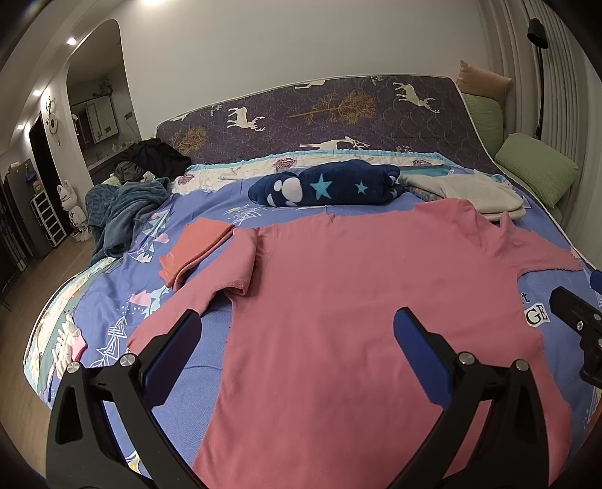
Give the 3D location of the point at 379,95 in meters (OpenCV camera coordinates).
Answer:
(0.433, -0.799, 1.004)

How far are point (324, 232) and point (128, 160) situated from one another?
1262 millimetres

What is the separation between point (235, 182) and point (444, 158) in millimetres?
892

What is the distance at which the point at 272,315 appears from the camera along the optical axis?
0.889 ft

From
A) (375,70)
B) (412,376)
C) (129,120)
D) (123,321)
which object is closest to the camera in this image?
(412,376)

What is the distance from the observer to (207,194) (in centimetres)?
86.0

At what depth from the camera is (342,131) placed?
1.002m

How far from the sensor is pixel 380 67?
1.004 m

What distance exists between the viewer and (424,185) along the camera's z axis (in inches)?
17.58

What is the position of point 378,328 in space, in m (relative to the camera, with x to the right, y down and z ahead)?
(0.086, 0.092, 0.231)

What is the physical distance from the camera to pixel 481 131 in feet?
2.921

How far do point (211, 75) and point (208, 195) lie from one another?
1003 millimetres

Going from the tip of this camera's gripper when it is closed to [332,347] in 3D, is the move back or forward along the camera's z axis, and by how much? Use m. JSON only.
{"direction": "forward", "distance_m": 0.093}

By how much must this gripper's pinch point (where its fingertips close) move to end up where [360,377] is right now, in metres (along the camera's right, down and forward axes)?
(0.059, 0.092, 0.060)

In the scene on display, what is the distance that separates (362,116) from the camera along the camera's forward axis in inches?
40.20

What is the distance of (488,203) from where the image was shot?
343 mm

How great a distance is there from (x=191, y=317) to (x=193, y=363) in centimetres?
18.3

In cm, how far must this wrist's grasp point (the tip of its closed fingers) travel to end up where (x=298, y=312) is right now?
14.5

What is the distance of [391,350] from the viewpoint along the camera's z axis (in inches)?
8.13

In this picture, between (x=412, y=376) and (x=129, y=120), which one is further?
(x=129, y=120)

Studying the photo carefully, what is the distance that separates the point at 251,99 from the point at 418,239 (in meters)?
1.258

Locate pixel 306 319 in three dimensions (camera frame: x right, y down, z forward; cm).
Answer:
(0.9, 8.6, 25.9)

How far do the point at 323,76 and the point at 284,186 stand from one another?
1.018 metres

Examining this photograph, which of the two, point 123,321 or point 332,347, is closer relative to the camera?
point 332,347

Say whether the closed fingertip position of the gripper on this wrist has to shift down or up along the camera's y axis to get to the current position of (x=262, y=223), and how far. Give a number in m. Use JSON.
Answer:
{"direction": "up", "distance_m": 0.077}

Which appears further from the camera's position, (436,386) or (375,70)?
(375,70)

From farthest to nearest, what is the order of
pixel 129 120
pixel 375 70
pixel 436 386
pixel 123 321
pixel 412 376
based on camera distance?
pixel 129 120
pixel 375 70
pixel 123 321
pixel 412 376
pixel 436 386
